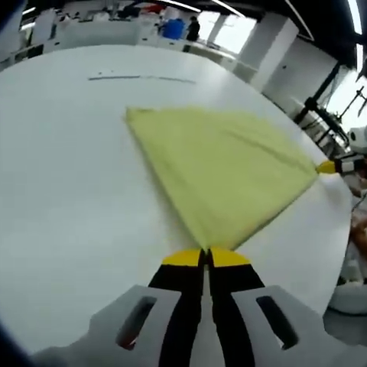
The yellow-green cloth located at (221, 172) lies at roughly 18.8 centimetres from the camera.
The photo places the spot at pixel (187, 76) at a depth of 41.5 centimetres.
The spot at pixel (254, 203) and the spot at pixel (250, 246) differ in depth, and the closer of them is the spot at pixel (250, 246).
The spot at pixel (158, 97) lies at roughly 27.3 centimetres from the camera.
